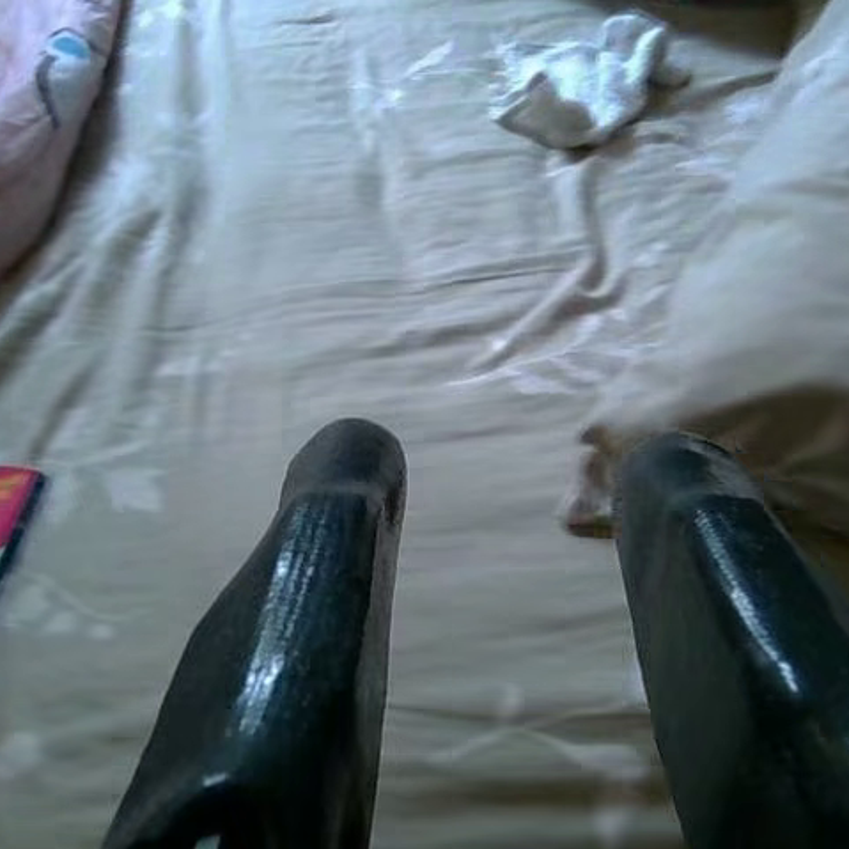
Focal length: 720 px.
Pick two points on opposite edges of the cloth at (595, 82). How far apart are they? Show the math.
Actual span ≈ 18.2 cm
Opposite edges: (491, 111), (671, 62)
Apparent span = √((671 - 491)² + (111 - 62)²) = 187 px
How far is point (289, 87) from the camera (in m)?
0.698
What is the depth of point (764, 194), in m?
0.420
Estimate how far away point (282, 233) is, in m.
0.569
